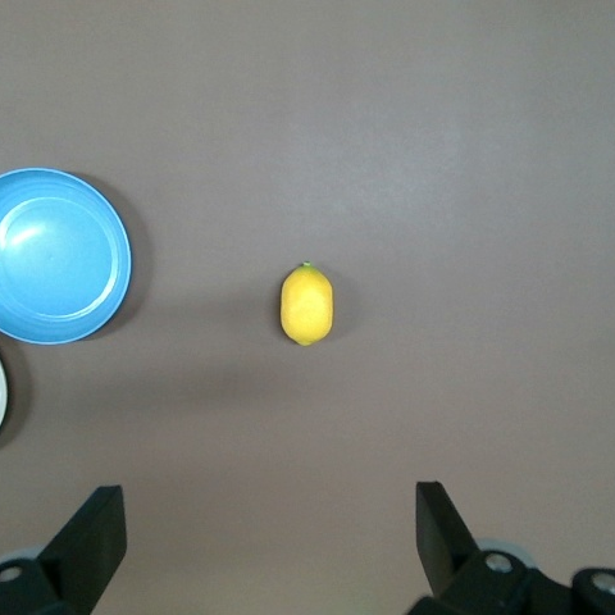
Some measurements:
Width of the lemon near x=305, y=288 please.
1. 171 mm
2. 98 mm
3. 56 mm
3. 56 mm
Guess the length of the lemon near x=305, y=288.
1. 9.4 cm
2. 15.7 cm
1. 9.4 cm
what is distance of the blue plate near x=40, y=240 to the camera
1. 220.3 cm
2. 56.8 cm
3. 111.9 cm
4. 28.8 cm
2. 56.8 cm
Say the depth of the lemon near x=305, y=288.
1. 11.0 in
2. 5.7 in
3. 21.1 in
3. 21.1 in
